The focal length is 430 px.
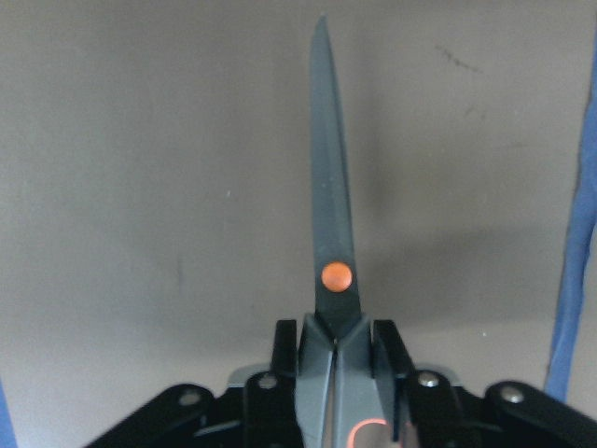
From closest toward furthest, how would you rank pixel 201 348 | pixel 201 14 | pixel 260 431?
pixel 260 431, pixel 201 14, pixel 201 348

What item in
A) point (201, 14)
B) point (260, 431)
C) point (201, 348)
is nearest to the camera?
point (260, 431)

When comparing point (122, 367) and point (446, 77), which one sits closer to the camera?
point (446, 77)

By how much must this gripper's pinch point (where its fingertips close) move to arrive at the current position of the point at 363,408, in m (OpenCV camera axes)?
(0.008, 0.003, -0.017)

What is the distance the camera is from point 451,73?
0.486ft

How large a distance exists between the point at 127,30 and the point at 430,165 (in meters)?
0.114

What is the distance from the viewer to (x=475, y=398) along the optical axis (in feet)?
0.381

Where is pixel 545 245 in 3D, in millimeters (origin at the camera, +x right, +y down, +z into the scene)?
(92, 9, 163)

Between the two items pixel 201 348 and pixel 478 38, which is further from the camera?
pixel 201 348

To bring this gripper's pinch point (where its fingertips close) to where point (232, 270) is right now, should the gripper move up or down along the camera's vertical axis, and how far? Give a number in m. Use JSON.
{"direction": "up", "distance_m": 0.040}

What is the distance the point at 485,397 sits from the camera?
10.7 cm

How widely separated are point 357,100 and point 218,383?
123 mm

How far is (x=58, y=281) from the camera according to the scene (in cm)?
16.6

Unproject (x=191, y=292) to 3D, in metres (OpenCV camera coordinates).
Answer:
(-0.043, 0.027, 0.167)

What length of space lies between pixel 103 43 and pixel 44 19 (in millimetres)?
21

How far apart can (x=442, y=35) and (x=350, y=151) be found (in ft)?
0.161

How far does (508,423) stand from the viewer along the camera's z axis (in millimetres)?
101

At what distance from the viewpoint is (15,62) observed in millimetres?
147

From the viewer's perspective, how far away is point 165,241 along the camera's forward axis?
0.162m

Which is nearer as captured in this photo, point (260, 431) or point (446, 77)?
point (260, 431)

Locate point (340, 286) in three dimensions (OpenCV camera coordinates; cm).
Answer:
(1.2, 2.0, 13.7)

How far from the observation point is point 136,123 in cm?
15.2

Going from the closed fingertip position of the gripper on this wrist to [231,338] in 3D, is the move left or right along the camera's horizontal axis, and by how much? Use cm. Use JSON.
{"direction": "left", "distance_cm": 4.0}

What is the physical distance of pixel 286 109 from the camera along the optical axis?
151 mm

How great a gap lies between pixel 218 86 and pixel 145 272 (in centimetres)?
7.5

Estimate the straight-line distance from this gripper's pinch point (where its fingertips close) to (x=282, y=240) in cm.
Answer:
5.6

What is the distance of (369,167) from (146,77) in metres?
0.084
